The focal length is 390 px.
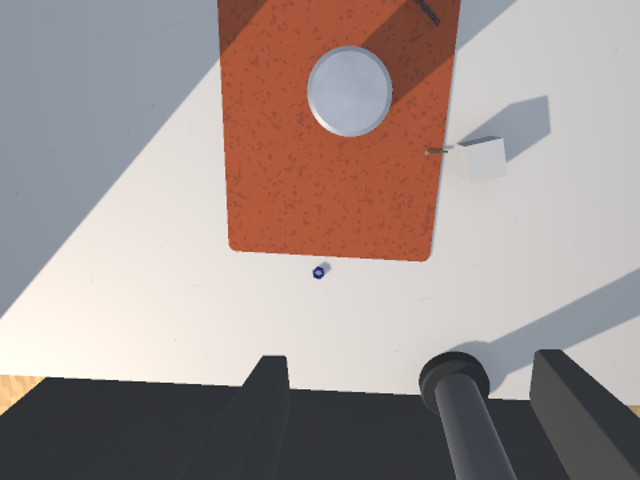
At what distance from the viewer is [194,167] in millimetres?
458

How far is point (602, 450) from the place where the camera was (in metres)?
0.066

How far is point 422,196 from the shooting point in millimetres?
438

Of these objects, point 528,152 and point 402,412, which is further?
point 402,412

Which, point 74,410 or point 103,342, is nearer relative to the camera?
point 103,342

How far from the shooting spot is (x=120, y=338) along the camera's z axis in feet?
1.766

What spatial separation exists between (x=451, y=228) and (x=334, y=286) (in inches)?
6.23

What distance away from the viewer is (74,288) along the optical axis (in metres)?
0.522

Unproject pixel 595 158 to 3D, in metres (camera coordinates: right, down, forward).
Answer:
(0.307, -0.091, 0.406)

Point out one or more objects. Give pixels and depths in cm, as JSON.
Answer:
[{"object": "can", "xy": [350, 91], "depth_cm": 29.8}, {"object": "bolt", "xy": [428, 11], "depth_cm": 37.3}]

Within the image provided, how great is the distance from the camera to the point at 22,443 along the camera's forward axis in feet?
2.080

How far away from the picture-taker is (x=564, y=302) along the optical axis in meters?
0.461

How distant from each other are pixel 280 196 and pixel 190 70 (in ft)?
0.522

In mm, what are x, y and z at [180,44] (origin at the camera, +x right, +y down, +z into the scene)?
(-140, -200, 419)

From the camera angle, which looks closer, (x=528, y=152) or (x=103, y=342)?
(x=528, y=152)

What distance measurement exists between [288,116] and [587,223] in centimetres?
36.3

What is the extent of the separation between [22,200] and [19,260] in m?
0.077

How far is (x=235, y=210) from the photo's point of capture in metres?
0.466
